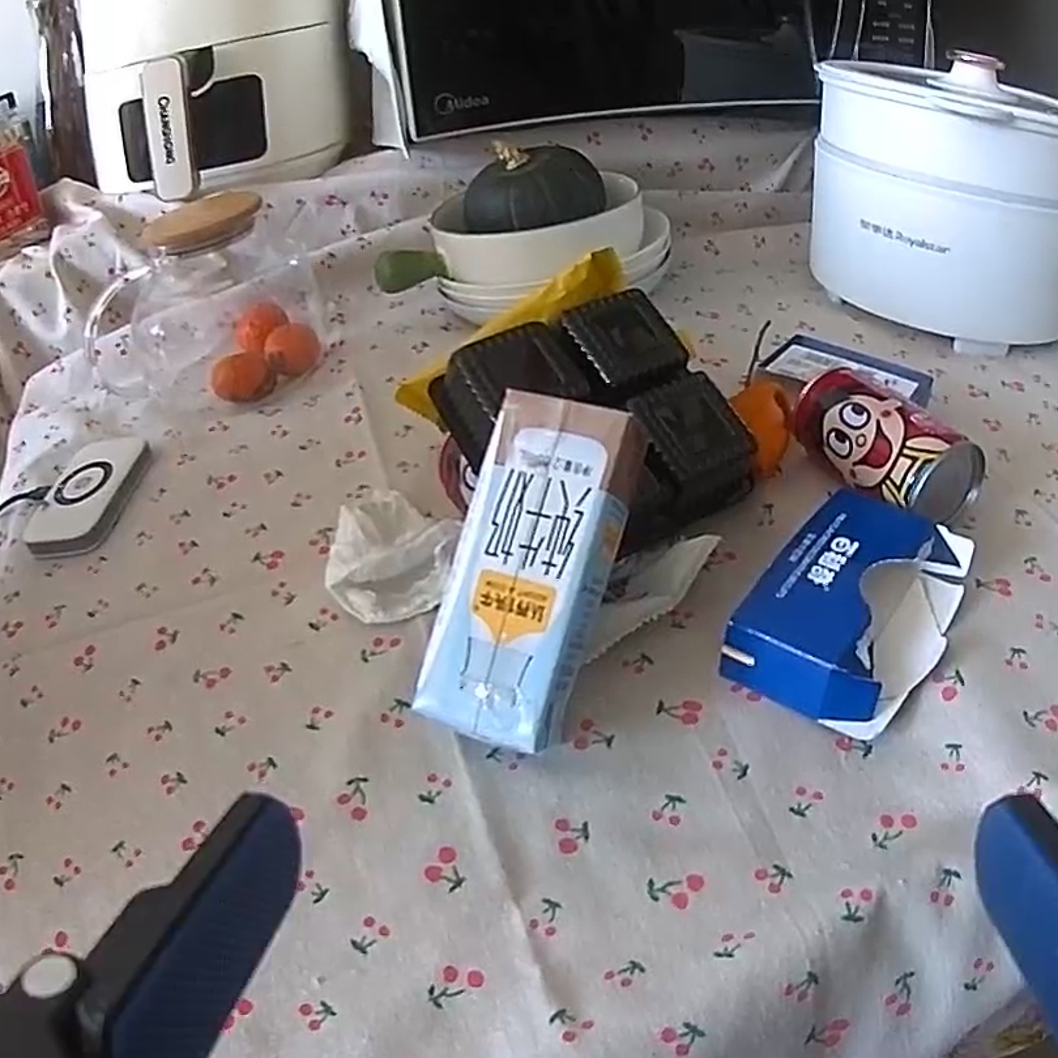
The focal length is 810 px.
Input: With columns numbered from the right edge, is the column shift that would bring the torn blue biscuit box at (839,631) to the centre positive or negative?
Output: Positive.
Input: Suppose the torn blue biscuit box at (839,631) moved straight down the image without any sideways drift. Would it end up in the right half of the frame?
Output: Yes.
